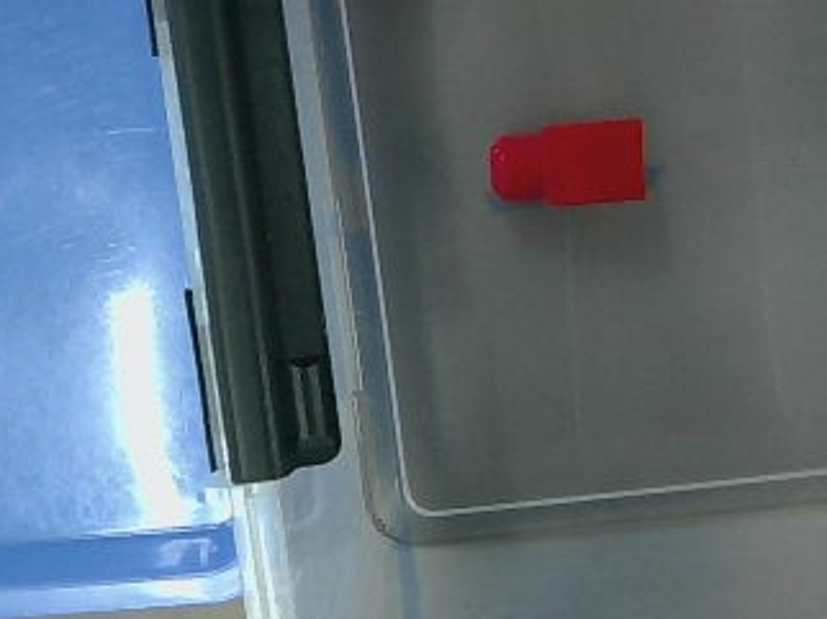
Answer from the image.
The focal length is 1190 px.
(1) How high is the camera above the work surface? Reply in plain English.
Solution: It's 50.2 centimetres up.
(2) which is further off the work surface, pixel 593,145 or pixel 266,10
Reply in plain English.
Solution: Pixel 266,10 is higher.
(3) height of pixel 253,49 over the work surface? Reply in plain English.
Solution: It's 16.8 centimetres up.
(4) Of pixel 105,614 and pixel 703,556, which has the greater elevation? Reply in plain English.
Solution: It's pixel 703,556.
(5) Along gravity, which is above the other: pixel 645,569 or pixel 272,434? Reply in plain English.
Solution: Pixel 272,434 is higher.
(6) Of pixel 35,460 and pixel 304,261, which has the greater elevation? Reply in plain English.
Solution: Pixel 304,261 is higher.
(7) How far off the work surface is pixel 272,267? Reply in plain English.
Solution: Its height is 16.9 centimetres.
